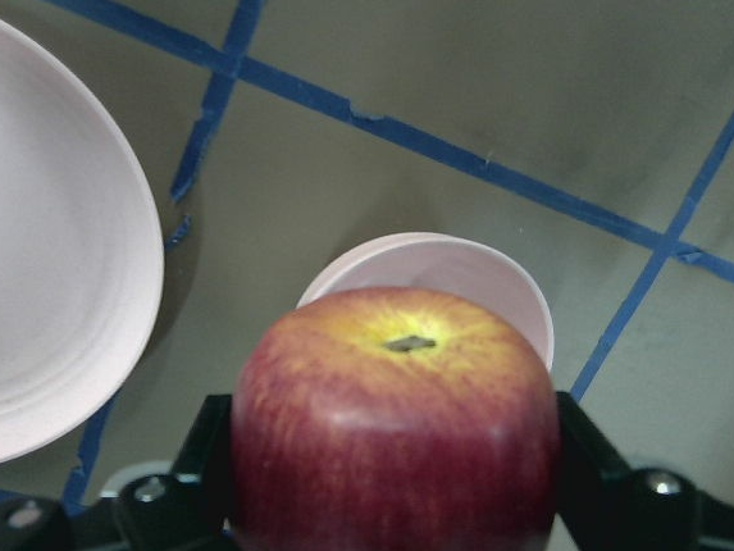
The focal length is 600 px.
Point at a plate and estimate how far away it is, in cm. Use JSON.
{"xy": [41, 238], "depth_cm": 25.2}
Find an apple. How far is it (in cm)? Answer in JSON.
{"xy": [395, 411], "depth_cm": 11.4}
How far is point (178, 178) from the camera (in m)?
0.259
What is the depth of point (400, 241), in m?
0.251
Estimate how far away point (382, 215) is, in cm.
28.3
